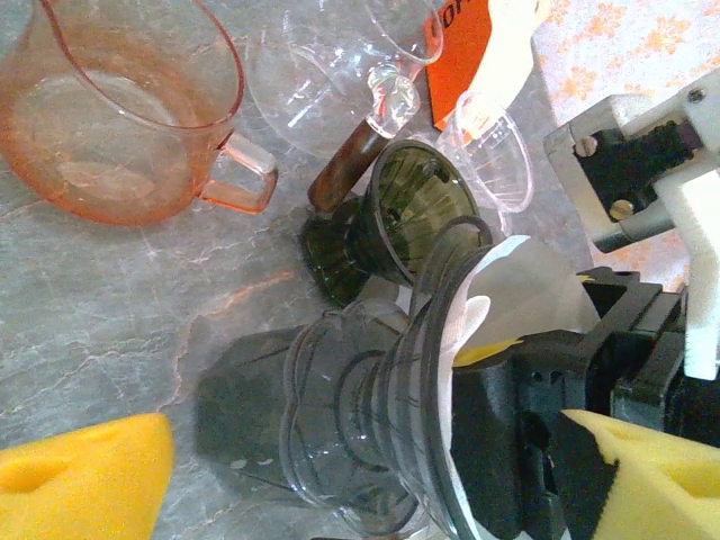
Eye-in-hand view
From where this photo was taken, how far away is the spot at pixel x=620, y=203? roughly 5 inches
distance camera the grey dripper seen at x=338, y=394 roughly 7 inches
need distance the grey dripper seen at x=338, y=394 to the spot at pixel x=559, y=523 roughly 3 inches
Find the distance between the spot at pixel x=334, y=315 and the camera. roughly 8 inches
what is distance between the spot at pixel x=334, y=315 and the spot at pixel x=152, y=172 roughly 5 inches
